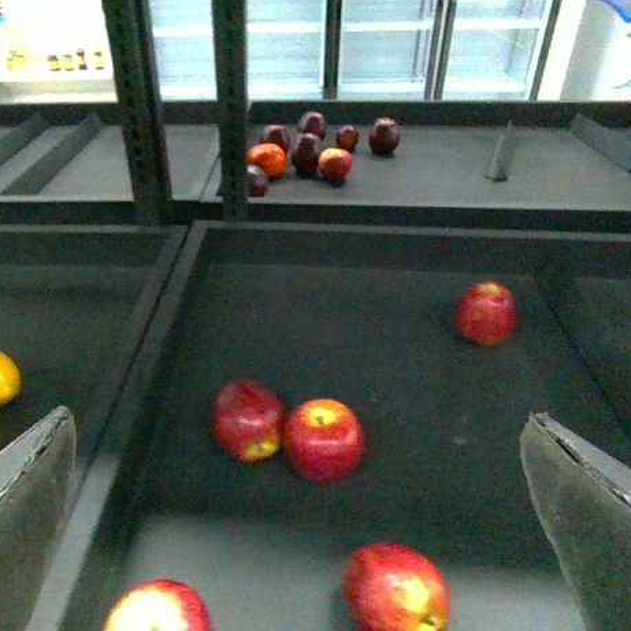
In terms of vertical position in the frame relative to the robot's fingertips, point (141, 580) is further down.
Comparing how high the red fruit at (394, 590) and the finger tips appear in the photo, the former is lower.
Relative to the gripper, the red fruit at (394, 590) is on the right.
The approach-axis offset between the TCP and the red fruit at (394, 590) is 17.5 centimetres.
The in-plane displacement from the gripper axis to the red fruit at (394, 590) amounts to 9.9 centimetres right and 32.3 centimetres down.
